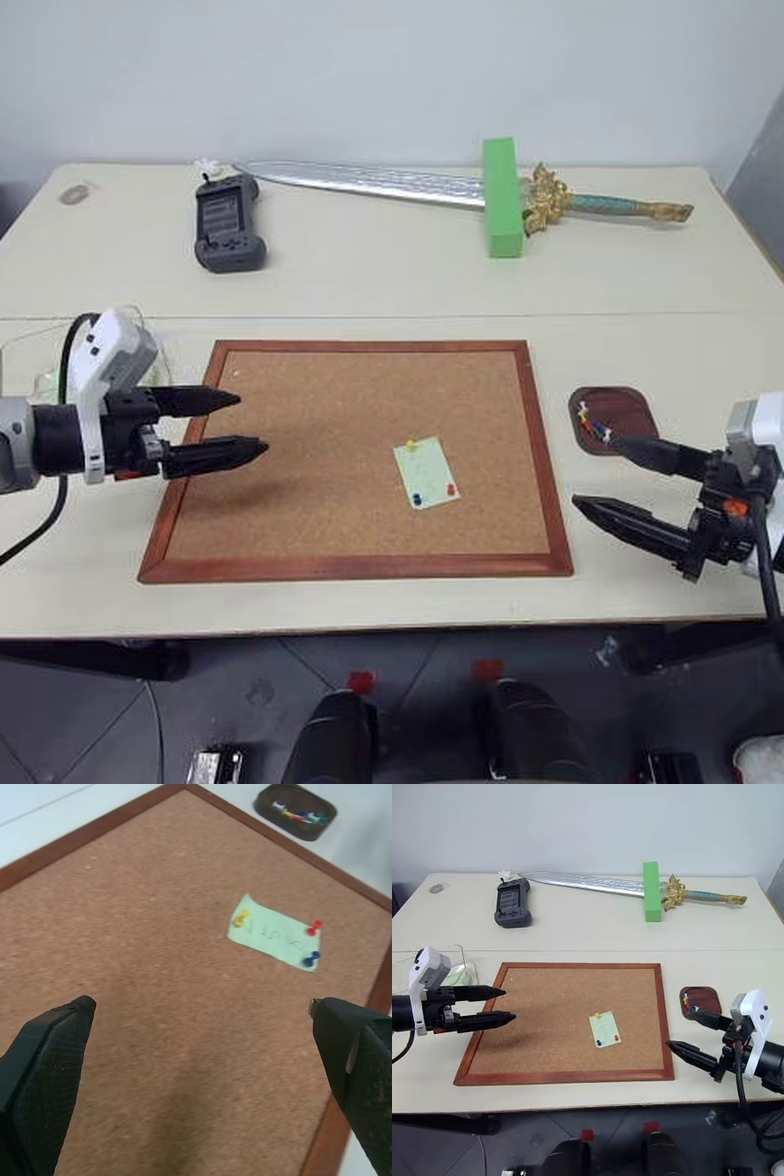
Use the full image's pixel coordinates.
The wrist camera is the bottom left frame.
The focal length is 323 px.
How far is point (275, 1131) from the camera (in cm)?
18.2
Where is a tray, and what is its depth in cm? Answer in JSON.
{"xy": [295, 810], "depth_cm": 37.2}
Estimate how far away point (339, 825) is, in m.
0.40
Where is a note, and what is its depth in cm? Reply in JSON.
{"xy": [274, 933], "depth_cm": 26.1}
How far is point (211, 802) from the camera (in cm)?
34.7
